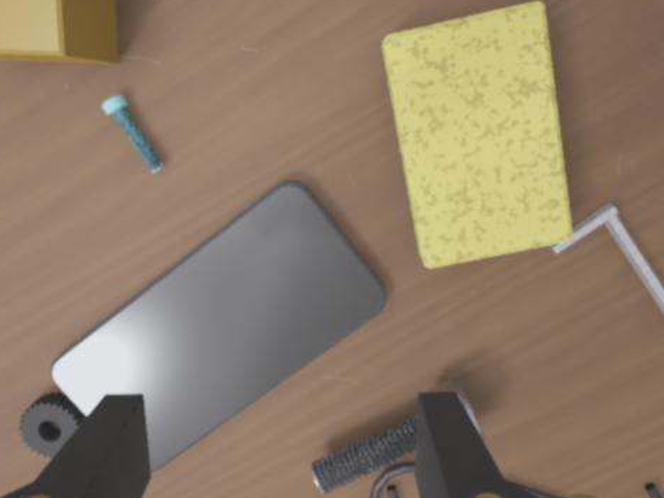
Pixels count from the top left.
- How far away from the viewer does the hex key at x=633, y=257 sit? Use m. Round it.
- That's 0.27 meters.
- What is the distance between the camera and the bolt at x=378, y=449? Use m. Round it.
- I'd estimate 0.28 meters.
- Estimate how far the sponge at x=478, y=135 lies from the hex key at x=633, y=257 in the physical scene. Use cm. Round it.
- Roughly 9 centimeters in a straight line.
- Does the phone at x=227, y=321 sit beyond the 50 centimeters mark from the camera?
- no
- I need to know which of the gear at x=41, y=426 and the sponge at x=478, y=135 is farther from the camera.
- That would be the gear.
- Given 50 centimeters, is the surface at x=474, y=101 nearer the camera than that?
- yes
